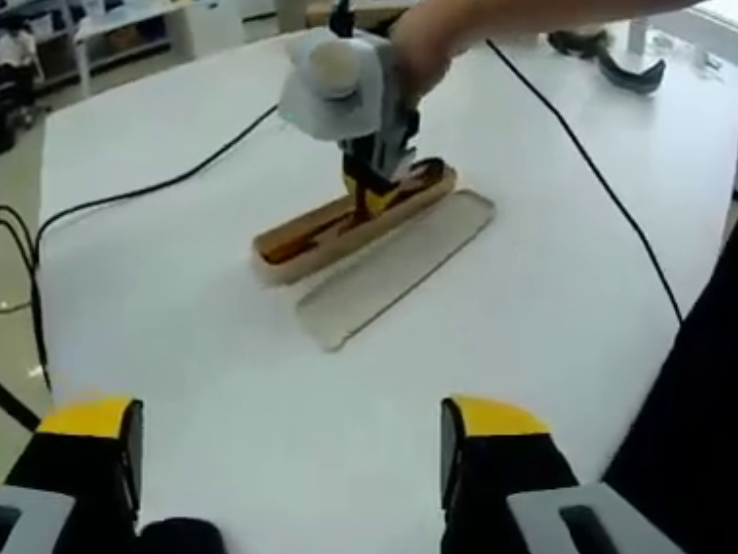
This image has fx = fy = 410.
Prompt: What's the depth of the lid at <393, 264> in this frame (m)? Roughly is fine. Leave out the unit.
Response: 0.36

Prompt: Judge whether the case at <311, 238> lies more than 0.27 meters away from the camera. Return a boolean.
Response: True

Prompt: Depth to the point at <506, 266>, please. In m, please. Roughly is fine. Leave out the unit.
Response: 0.36

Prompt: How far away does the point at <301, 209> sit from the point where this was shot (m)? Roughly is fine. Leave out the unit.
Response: 0.43

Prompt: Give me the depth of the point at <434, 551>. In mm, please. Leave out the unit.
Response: 204

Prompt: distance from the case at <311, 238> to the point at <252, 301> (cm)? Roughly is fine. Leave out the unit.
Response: 8

